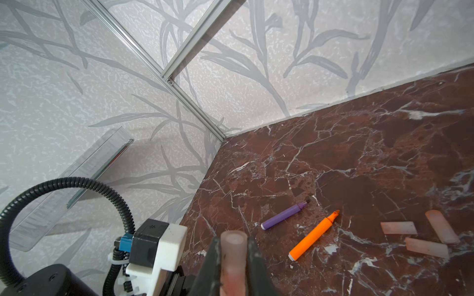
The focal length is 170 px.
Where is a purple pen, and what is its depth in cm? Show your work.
Location: (295, 209)
Edge pixels: (261, 227), (308, 201)
Size in pixels = sqrt((308 - 261)^2 + (227 - 201)^2) = 54 px
True size ≈ 12.0 cm
Distance from the camera = focal length * true size / size in pixels = 170 * 12.0 / 54 = 37.8 cm
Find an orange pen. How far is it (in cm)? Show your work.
Location: (323, 226)
Edge pixels: (290, 258), (339, 210)
Size in pixels = sqrt((339 - 290)^2 + (258 - 210)^2) = 69 px
True size ≈ 12.2 cm
Distance from the camera = focal length * true size / size in pixels = 170 * 12.2 / 69 = 30.1 cm
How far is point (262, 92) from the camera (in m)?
0.61
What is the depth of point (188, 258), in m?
0.51
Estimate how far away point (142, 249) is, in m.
0.15
